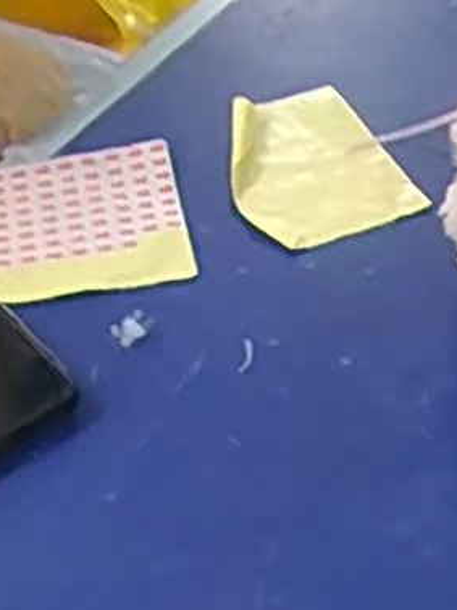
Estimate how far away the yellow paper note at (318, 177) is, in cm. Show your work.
Edges: (231, 199), (430, 199)
Real span ≈ 10.7 cm
Apparent span = 430 - 231 = 199 px
Focal length ≈ 1140 px
Depth = focal length · real span / apparent span = 1140 · 10.7 / 199 = 61.3 cm
